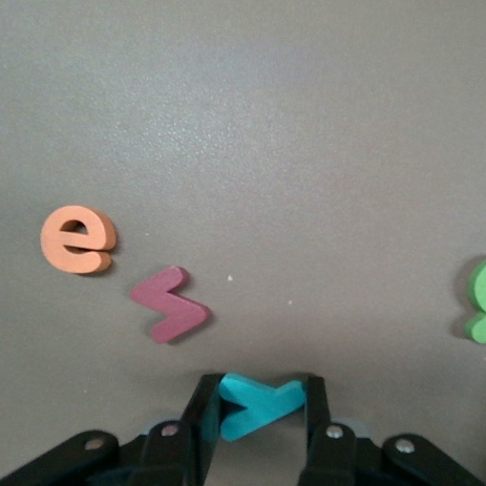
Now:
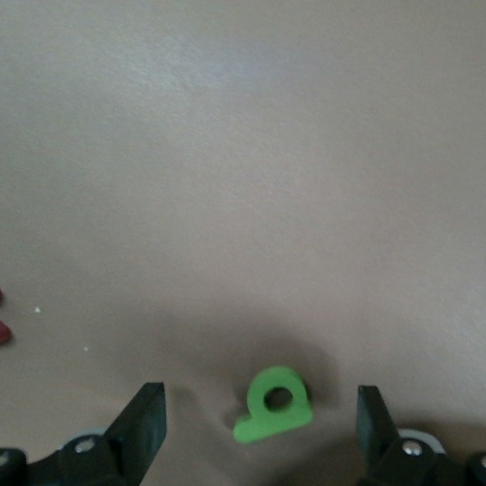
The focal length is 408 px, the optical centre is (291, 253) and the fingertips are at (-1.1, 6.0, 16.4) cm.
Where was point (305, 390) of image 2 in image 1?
out of view
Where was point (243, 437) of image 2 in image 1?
[483, 336]
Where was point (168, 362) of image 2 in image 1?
[375, 291]
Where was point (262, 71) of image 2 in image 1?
out of view
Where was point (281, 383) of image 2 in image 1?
out of view
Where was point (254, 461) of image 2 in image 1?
out of view
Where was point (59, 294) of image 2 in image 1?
[244, 258]
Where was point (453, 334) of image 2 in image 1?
out of view
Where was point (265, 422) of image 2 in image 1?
out of view
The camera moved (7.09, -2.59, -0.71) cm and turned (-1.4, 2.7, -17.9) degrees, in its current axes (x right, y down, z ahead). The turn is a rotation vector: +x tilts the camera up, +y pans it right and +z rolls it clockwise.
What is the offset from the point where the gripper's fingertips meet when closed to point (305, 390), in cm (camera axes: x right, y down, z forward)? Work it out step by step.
In image 1: out of view, so can't triangulate
Estimated depth ~ 16.1 cm
Right of the camera = (x - centre x) * depth / focal length = (305 - 291) * 16.1 / 408 = 0.6 cm
Down from the camera = (y - centre y) * depth / focal length = (390 - 253) * 16.1 / 408 = 5.4 cm
From the fingertips = (right, down, depth) - fingertips = (0.6, 5.4, 16.1) - (-1.1, 6.0, 16.4) = (1.7, -0.6, -0.3) cm
Would the fingertips close on that exact spot? yes
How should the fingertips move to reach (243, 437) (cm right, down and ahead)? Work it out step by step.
In image 1: (483, 336)
Lens distortion: small
Without the rotation = (483, 336) rotated by (1.4, -2.7, 17.9) degrees = (427, 375)
Parallax in x = 427 - 243 = 184 px
Pixels from centre = 427 - 291 = 136 px
Depth = (focal length * move right - pixels from centre * move ahead) / parallax = (408 * 7.09 - 136 * (-0.71)) / 184 = (2892.72 - (-96.56)) / 184 = 2989.28 / 184 = 16.2 cm
Right of the camera = (x - centre x) * depth / focal length = (243 - 291) * 16.2 / 408 = -1.9 cm
Down from the camera = (y - centre y) * depth / focal length = (437 - 253) * 16.2 / 408 = 7.3 cm
From the fingertips = (right, down, depth) - fingertips = (-1.9, 7.3, 16.2) - (-1.1, 6.0, 16.4) = (-0.8, 1.3, -0.2) cm
Would the fingertips close on that exact spot? maybe
